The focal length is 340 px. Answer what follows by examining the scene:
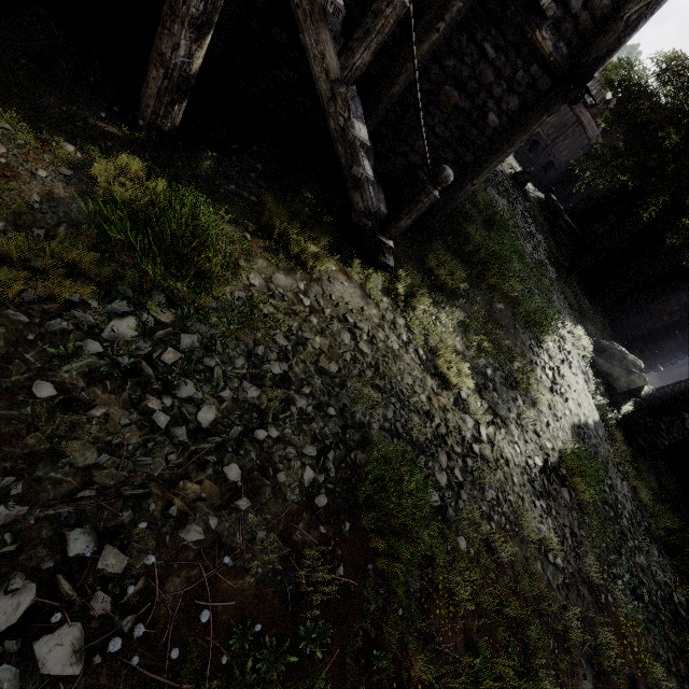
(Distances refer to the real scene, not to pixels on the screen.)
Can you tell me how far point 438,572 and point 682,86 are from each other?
19.0 m

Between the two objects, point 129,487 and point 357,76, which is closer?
point 129,487

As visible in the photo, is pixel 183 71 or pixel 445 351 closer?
pixel 183 71

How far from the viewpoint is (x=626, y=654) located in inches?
207

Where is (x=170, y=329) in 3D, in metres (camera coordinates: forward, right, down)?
(3.08, -1.56, -0.13)

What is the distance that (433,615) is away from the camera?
3441 millimetres

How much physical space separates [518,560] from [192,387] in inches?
190

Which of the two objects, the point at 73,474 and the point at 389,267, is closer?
the point at 73,474

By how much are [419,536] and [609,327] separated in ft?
66.4

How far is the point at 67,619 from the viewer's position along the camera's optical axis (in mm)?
1910

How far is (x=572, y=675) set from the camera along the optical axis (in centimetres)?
427

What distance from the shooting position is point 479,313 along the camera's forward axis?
24.5ft

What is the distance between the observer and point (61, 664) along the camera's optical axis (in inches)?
71.9

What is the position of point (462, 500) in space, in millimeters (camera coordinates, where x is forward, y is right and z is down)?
(4531, 1551, 2046)

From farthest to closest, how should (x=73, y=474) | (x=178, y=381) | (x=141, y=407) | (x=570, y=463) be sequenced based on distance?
(x=570, y=463), (x=178, y=381), (x=141, y=407), (x=73, y=474)

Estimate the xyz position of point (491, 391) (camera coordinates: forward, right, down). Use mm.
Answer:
(6461, 2756, 878)

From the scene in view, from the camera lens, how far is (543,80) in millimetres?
5770

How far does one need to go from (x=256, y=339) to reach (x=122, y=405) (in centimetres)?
143

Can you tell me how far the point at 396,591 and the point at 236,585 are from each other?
5.33 ft

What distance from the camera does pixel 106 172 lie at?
11.1 ft

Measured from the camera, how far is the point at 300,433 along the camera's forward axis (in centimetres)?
350

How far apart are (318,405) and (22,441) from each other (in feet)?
7.86

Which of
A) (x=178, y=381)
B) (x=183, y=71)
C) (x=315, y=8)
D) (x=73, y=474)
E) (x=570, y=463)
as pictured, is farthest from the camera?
(x=570, y=463)
